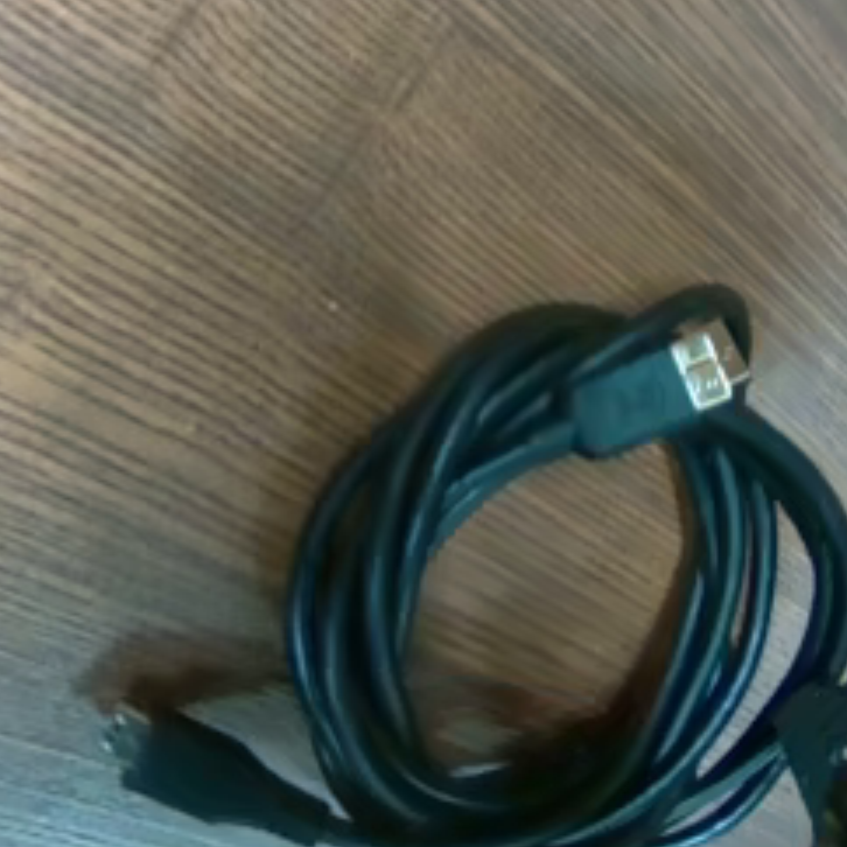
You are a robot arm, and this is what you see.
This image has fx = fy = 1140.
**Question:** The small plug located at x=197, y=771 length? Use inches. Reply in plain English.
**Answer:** In real life, the small plug located at x=197, y=771 is about 1.9 inches long.

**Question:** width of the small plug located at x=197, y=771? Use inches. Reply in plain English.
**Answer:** A gripper closing on the small plug located at x=197, y=771 needs an opening of about 0.6 inches.

